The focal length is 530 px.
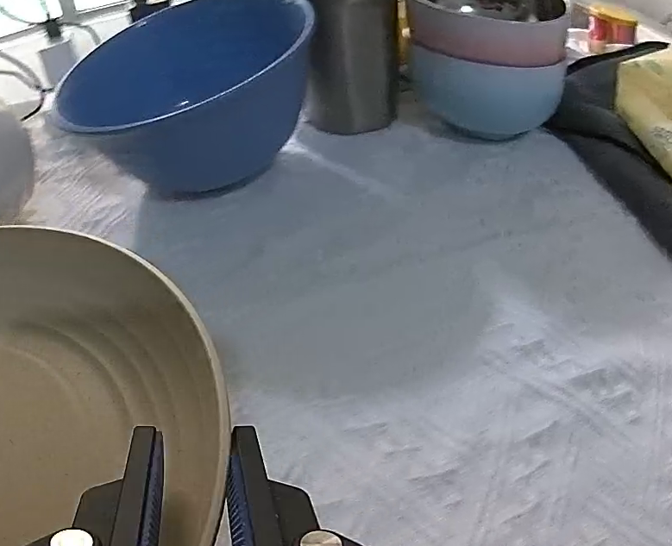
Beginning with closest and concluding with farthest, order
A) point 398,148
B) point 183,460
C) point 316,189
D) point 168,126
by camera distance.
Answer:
1. point 183,460
2. point 168,126
3. point 316,189
4. point 398,148

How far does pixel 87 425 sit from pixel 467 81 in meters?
0.29

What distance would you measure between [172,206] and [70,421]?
0.20 m

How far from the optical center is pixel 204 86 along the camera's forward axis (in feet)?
1.17

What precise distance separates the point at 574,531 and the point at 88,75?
1.205 ft

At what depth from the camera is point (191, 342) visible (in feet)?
0.45

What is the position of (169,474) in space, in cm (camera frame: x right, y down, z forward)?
(-4.0, 5.1, 12.2)

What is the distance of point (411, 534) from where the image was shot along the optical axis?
167 mm

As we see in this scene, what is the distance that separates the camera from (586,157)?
34.4 cm

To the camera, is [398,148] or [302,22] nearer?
[302,22]

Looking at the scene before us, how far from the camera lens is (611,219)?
0.976ft

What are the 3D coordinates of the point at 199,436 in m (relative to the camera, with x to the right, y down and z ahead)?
(-0.033, 0.040, 0.124)

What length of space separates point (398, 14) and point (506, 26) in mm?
81

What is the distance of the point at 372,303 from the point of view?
0.25 meters

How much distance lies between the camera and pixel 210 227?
0.30 meters

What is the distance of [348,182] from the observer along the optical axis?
1.076 ft

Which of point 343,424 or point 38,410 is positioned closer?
point 38,410

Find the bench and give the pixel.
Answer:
(500, 394)
